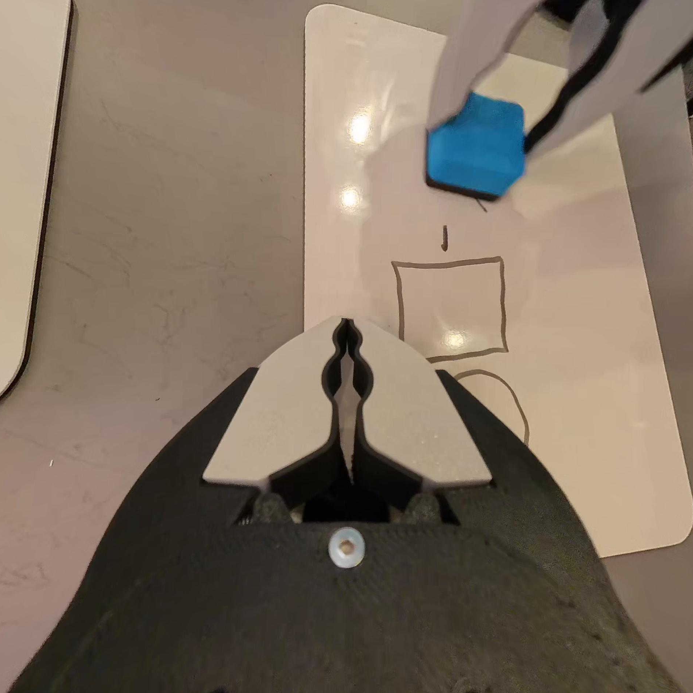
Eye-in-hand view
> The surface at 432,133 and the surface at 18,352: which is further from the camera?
the surface at 432,133
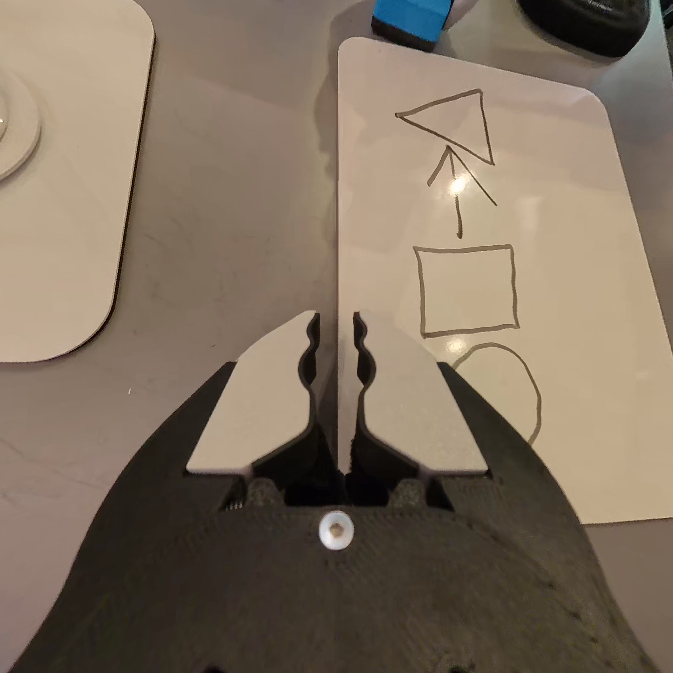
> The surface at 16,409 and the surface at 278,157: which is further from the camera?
the surface at 278,157
